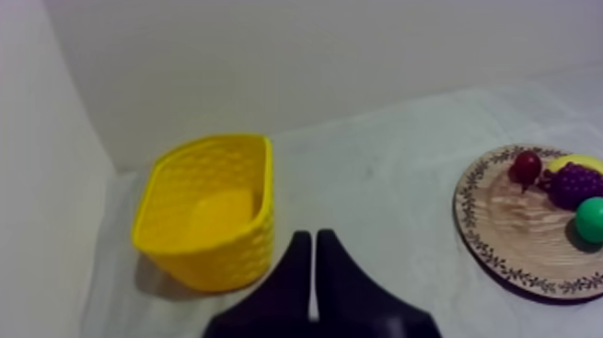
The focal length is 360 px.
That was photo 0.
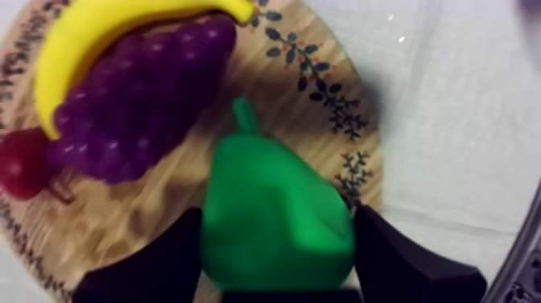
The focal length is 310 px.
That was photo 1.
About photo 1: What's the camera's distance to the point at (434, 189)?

Estimated at 8 inches.

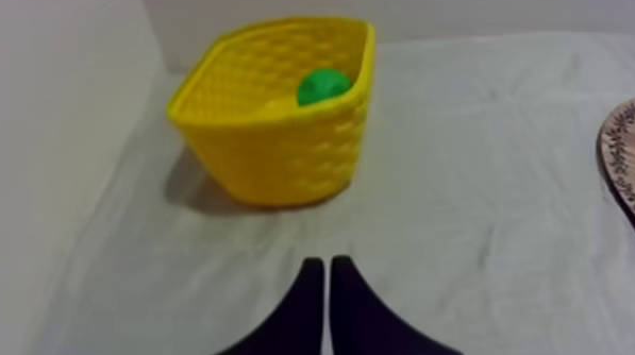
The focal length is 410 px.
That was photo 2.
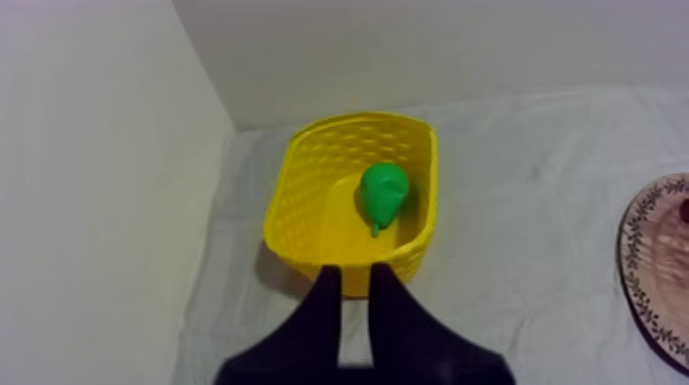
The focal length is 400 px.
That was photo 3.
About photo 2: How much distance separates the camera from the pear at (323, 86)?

About 18 inches from the camera.

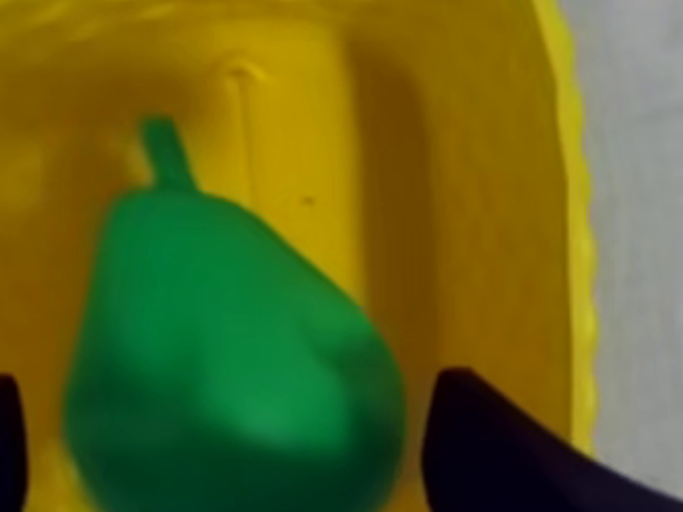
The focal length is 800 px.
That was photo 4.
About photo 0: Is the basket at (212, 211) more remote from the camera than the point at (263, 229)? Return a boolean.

true

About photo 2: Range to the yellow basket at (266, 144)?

Somewhere near 14 inches.

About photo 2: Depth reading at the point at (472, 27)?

Around 25 inches.

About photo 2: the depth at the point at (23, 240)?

Somewhere near 14 inches.

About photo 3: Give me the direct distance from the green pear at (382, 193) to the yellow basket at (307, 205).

Just about 4 inches.

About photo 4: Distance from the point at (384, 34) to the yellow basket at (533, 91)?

It comes to 4 inches.

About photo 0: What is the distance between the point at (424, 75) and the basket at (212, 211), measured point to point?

Somewhere around 21 inches.

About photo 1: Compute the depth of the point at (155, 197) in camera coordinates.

Roughly 8 inches.

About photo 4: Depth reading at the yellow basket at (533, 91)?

Somewhere near 8 inches.

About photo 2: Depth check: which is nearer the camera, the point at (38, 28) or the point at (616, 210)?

The point at (616, 210), I think.

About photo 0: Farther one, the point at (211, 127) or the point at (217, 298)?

The point at (211, 127), I'd say.

